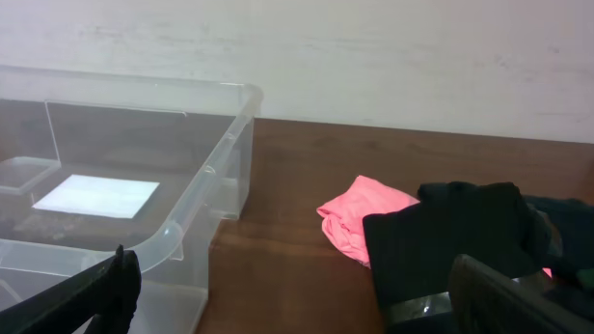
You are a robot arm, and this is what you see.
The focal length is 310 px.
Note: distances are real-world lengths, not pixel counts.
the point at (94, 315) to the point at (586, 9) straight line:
0.731 metres
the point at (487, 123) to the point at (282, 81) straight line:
0.402 metres
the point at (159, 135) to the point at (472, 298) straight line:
0.376 metres
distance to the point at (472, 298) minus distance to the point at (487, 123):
-0.519 metres
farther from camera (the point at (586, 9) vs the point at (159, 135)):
The point at (586, 9)
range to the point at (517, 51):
0.538 metres
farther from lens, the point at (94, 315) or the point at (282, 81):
The point at (282, 81)
